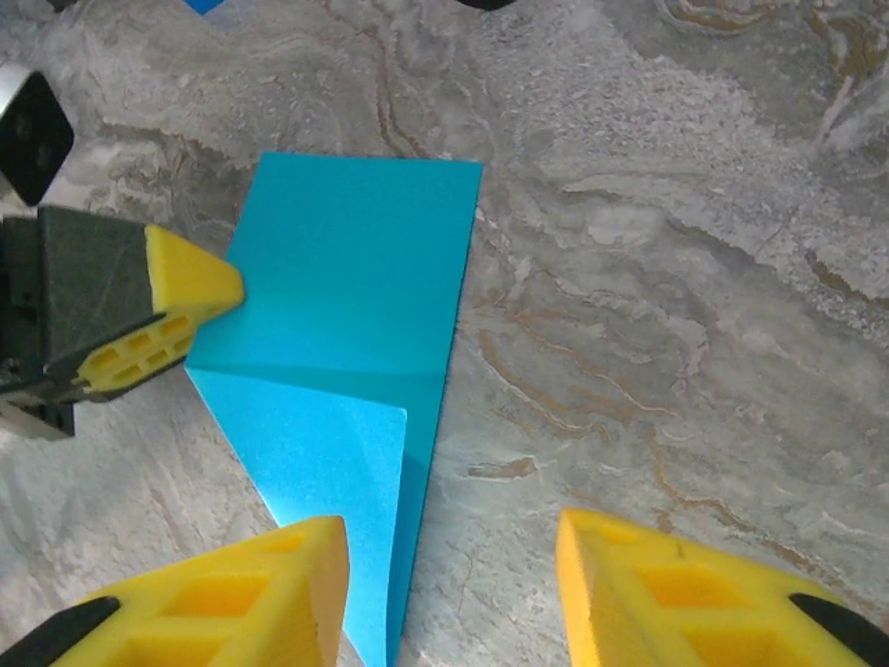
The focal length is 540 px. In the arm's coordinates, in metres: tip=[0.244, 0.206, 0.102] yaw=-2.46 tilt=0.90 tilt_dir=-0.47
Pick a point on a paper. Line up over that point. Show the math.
Paper: at (347, 305)
Going straight down, the gripper lands at: (584, 534)
Error right in the picture: about -0.076 m
Error up in the picture: about 0.085 m
Picture right, in the arm's axes = (cos(yaw), sin(yaw)) = (cos(-2.46), sin(-2.46)) = (-0.777, -0.630)
Picture up, in the arm's axes = (-sin(yaw), cos(yaw)) = (0.630, -0.777)
Move = error right * picture right + error up * picture up = -0.076 * (-0.777, -0.630) + 0.085 * (0.630, -0.777) = (0.113, -0.018) m
Goal = tip + move = (0.244, 0.206) + (0.113, -0.018) = (0.357, 0.188) m
Length of the move = sqrt(0.113^2 + (-0.018)^2) = 0.114 m
Lined up to begin with (within 0.02 m)? 0.114 >= 0.02, so no
